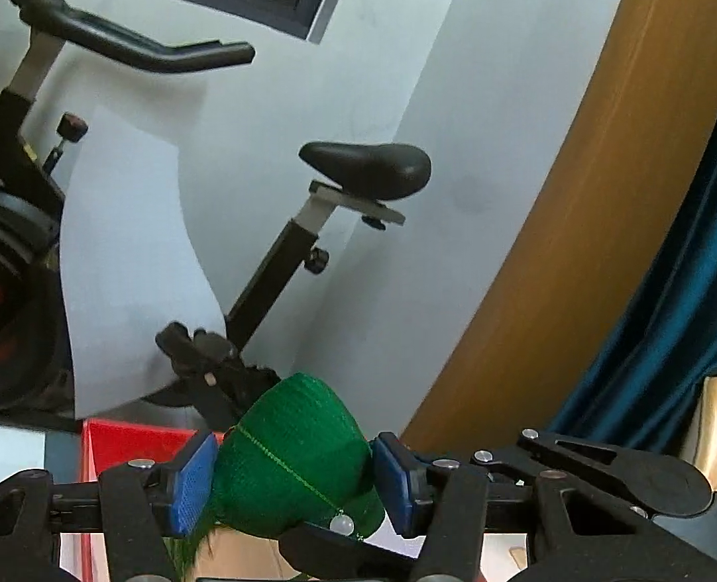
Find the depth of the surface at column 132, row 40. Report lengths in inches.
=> About 19.5in.
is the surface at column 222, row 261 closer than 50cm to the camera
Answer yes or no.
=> No
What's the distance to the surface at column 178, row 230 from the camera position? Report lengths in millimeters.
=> That's 965mm.
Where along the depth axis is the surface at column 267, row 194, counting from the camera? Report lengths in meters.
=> The camera is 1.142m from the surface at column 267, row 194.
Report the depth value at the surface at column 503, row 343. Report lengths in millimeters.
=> Estimated at 796mm.
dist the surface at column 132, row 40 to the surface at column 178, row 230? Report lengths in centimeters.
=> Somewhere around 51.6cm.
